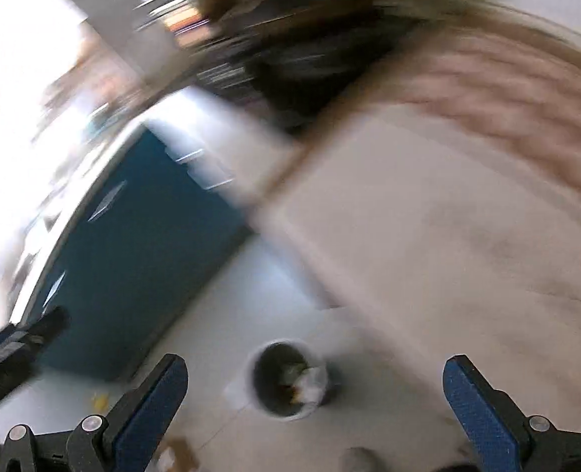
1. In terms of distance from the camera, does pixel (454, 312) exceed pixel (422, 232)? Format: JSON
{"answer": false}
2. what depth is pixel (441, 209) at
(in cm) Round it. Format: JSON
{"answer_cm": 28}
3. Please determine whether pixel (369, 34) is closer to the camera than pixel (220, 399). Format: JSON
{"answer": true}
4. Tell me the distance between the camera and pixel (268, 149). (in cm) Round it. Format: JSON
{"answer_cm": 46}
5. does the camera sit more than 50 centimetres from pixel (304, 264)
Format: JSON
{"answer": false}
